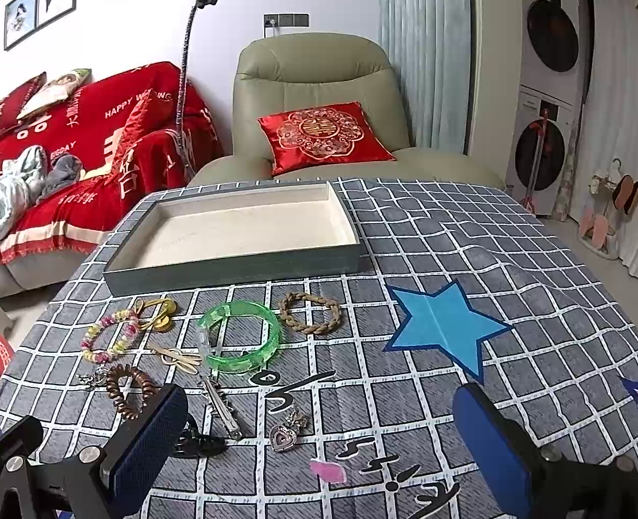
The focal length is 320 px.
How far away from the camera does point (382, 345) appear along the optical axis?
0.251 meters

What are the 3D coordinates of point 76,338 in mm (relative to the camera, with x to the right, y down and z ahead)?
(-263, 76, 259)

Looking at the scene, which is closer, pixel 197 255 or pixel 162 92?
pixel 197 255

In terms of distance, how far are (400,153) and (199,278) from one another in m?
0.986

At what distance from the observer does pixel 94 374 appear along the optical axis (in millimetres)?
214

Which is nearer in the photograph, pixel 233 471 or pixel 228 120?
pixel 233 471

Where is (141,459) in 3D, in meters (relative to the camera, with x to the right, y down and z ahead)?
(-0.049, 0.052, 0.062)

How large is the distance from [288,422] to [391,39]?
1.833 m

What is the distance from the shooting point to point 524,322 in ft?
0.871

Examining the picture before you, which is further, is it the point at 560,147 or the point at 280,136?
the point at 560,147

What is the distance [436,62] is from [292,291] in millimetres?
1281

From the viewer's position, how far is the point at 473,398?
3.34 inches

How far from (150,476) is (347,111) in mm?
1280

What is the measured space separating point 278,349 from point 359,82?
4.506 ft

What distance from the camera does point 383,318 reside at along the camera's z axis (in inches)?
10.96

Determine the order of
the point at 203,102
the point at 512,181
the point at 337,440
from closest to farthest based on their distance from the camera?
the point at 337,440 → the point at 203,102 → the point at 512,181

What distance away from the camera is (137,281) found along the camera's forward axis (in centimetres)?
30.5

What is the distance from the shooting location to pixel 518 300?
294mm

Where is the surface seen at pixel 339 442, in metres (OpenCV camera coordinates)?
(0.013, 0.118, 0.179)

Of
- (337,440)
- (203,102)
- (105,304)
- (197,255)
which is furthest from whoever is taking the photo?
(203,102)

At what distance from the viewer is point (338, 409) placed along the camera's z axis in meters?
0.201

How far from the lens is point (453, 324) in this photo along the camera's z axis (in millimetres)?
269

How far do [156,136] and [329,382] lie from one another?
3.376 feet
